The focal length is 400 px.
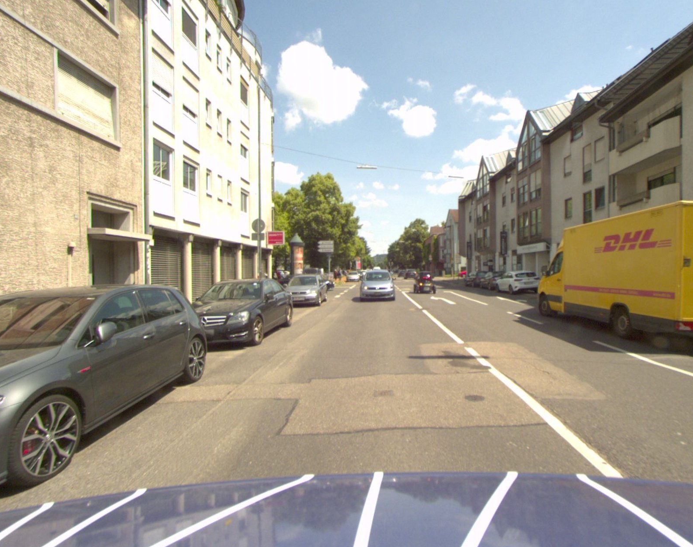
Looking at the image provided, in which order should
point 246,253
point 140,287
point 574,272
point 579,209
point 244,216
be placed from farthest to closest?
point 579,209 > point 246,253 > point 244,216 > point 140,287 > point 574,272

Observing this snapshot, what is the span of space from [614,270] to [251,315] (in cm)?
792

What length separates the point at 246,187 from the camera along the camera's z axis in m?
20.1

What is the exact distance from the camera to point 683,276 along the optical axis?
622 centimetres

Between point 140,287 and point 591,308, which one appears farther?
point 140,287

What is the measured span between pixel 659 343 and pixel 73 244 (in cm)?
1345

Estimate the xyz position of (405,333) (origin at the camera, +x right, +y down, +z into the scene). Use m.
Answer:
(1.59, 1.57, 10.16)

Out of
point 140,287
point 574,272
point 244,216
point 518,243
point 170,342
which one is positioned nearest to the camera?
point 170,342

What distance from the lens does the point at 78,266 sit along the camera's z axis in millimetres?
9693

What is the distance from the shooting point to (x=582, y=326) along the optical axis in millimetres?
10820

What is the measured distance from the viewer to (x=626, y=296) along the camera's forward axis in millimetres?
7766

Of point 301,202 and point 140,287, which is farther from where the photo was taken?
point 301,202

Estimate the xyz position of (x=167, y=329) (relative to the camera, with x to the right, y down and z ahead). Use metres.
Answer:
(-2.26, 0.72, 5.31)

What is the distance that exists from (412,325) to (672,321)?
641cm

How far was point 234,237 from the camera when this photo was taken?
1868 centimetres

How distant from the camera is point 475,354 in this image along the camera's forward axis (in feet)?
24.2

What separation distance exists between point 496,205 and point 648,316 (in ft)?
113

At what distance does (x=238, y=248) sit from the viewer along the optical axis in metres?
19.6

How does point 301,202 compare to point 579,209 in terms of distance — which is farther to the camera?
point 301,202

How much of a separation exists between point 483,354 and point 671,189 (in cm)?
1448

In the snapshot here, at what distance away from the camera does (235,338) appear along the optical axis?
7.86 meters

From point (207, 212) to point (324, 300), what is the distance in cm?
660

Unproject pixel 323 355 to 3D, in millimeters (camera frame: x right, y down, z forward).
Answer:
(-413, 1627, 7874)
